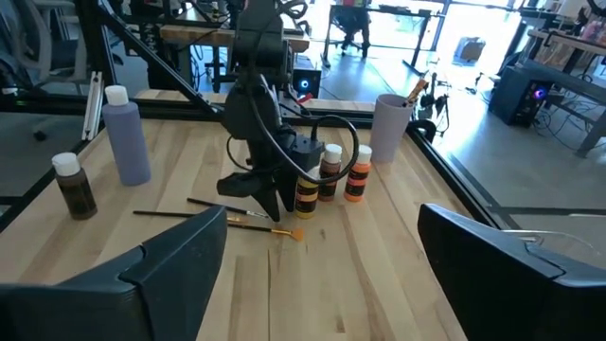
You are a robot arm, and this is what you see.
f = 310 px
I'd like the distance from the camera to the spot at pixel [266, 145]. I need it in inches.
The camera is 16.7 inches from the spot at pixel [266, 145].
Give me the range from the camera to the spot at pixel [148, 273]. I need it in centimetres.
The camera is 6.1 centimetres from the spot at pixel [148, 273].
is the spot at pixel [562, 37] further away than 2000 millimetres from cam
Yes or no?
Yes.
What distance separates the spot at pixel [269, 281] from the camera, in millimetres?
Roughly 392 millimetres from the viewpoint.
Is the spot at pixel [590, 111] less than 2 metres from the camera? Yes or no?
No.
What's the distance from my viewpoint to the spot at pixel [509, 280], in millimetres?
The camera is 70 millimetres from the spot at pixel [509, 280].
